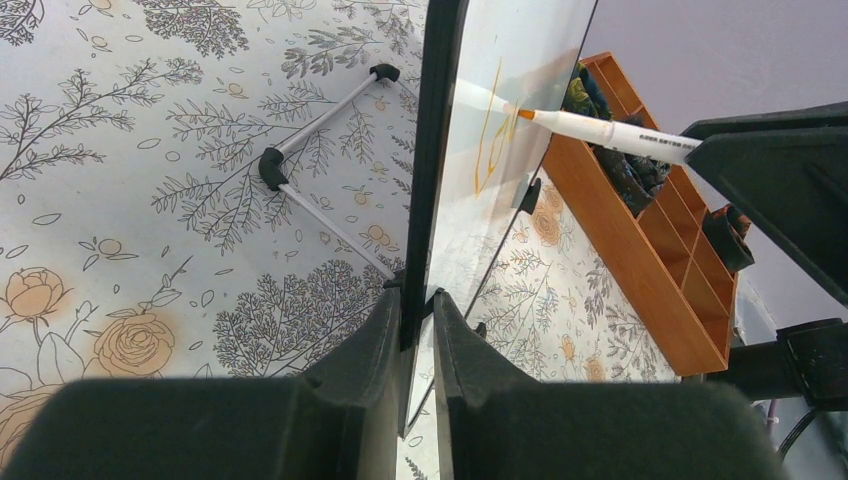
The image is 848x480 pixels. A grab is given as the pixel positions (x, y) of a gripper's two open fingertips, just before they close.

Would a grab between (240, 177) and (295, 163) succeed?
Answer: Yes

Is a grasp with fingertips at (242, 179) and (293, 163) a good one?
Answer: Yes

